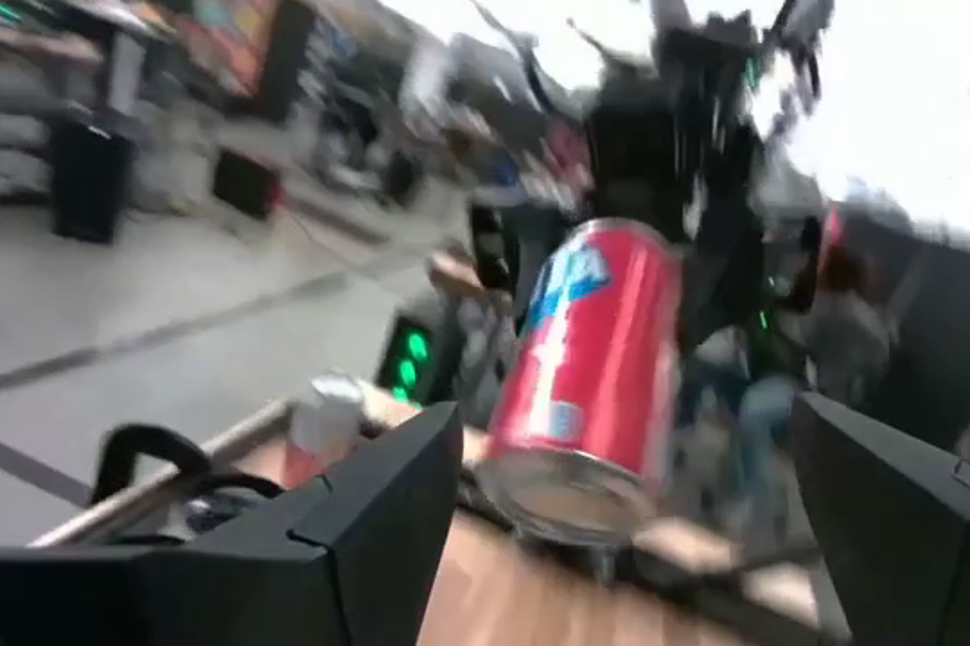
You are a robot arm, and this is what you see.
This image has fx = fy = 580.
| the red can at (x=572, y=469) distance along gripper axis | 0.05 metres |
